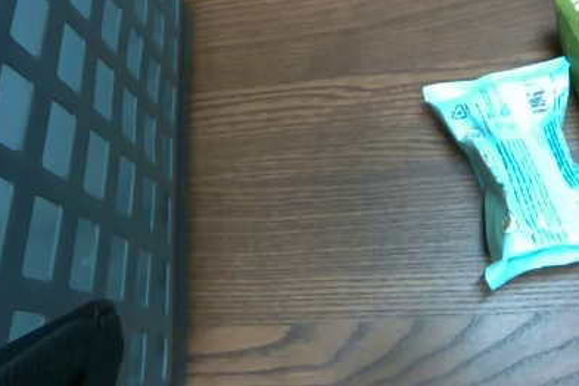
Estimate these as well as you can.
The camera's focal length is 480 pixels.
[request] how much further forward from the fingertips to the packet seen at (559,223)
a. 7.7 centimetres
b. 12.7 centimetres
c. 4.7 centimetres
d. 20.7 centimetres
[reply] b
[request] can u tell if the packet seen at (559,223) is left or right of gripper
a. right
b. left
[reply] a
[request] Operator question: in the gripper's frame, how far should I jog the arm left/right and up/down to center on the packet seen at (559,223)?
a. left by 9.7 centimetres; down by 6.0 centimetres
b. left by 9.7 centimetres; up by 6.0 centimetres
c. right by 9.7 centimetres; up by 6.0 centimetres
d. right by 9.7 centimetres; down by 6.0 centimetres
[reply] d
